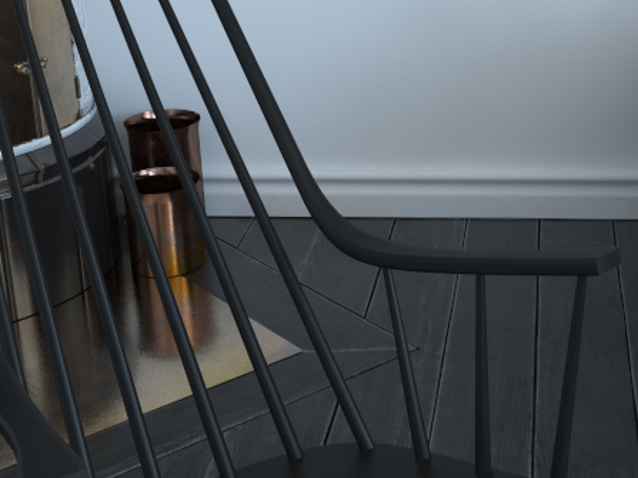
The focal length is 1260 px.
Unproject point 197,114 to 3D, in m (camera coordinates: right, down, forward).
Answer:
(-0.28, -0.29, 2.97)

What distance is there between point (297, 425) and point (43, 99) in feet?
3.08

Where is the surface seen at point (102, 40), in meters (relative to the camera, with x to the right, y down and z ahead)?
(-0.51, -0.47, 3.02)

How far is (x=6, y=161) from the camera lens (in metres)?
1.40

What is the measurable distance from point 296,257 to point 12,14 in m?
0.82

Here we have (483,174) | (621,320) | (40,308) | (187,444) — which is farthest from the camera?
(483,174)

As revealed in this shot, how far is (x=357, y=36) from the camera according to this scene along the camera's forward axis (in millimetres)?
2904

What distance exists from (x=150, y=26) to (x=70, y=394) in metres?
1.74

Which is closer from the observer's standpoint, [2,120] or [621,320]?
[2,120]

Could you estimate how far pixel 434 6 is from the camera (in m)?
2.84

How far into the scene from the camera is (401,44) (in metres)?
2.89

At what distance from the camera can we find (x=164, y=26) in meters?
2.98

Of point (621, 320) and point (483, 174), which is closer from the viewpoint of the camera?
point (621, 320)

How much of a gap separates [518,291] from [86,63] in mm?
1377

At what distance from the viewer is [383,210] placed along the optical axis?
3.04 metres

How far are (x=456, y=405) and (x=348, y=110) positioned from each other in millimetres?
979

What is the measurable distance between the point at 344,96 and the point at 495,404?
1008mm

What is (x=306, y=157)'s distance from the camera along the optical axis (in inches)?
120

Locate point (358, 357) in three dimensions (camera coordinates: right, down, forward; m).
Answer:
(0.08, 0.22, 2.41)

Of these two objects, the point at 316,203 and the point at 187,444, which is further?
the point at 187,444

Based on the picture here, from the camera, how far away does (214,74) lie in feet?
9.85

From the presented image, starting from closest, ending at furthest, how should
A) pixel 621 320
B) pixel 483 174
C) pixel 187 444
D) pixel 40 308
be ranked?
pixel 40 308 → pixel 187 444 → pixel 621 320 → pixel 483 174

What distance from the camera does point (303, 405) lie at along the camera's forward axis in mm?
2260
